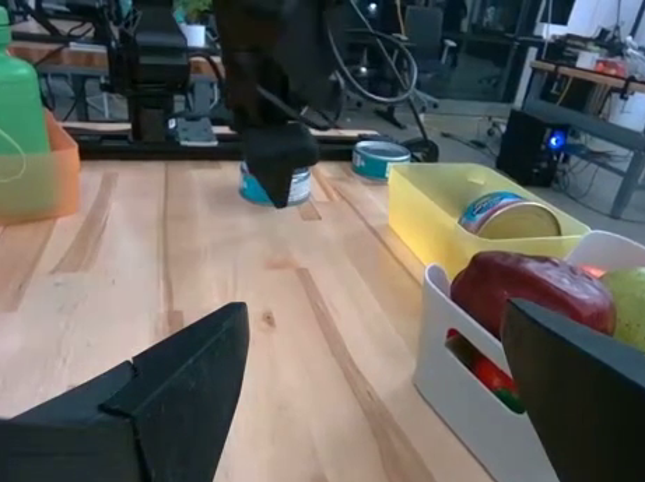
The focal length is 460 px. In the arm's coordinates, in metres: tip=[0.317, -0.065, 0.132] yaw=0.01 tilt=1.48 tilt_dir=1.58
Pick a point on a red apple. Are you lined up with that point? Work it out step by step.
Red apple: at (533, 285)
Going straight down, the gripper lands: below the image
Gap right in the image: about 0.085 m
Gap up in the image: about 0.099 m
Image right, in the arm's axes = (cos(yaw), sin(yaw)) = (cos(0.01), sin(0.01)) = (1.000, 0.010)
Image up, in the arm's axes = (-sin(yaw), cos(yaw)) = (-0.010, 1.000)
Move = gap right * image right + gap up * image up = 0.085 * (1.000, 0.010) + 0.099 * (-0.010, 1.000) = (0.084, 0.100) m
Target = tip + move = (0.317, -0.065) + (0.084, 0.100) = (0.401, 0.035) m
Length of the move = sqrt(0.084^2 + 0.100^2) = 0.131 m
Lined up (within 0.02 m)? 0.131 >= 0.02, so no
